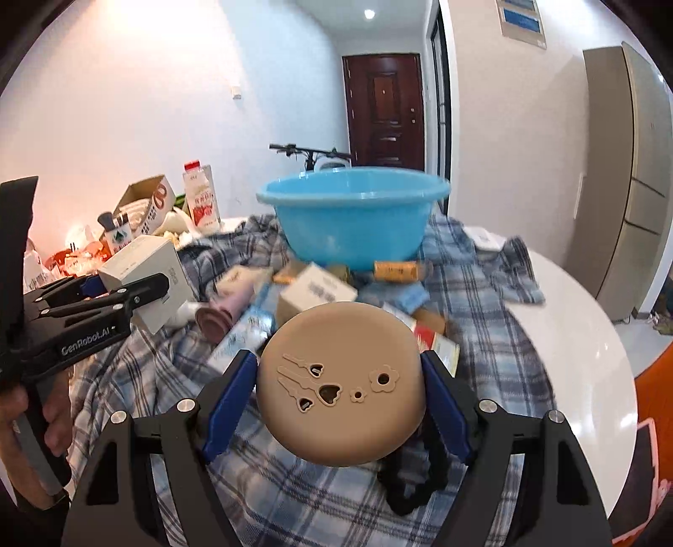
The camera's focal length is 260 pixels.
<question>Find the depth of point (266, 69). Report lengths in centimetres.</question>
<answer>130 cm</answer>
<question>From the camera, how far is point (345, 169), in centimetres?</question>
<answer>50 cm</answer>
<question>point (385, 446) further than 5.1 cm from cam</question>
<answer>yes</answer>
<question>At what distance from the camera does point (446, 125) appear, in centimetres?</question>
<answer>203 cm</answer>
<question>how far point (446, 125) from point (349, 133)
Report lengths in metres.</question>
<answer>1.92 m</answer>
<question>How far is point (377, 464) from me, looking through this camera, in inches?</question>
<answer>6 in</answer>
